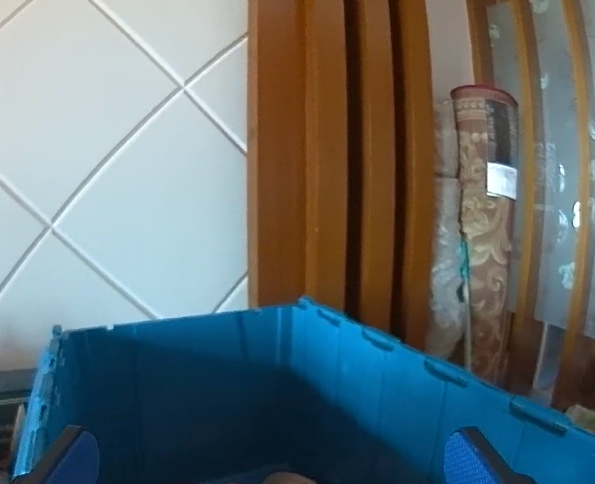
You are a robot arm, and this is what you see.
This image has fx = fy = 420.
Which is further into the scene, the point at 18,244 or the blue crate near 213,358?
The point at 18,244
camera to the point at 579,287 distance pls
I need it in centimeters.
110.0 cm
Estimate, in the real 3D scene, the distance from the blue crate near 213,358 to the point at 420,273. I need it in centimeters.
65.4 cm
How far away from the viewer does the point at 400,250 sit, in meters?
1.064 m
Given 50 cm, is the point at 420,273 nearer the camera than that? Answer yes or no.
No
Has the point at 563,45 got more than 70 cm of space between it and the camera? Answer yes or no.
Yes
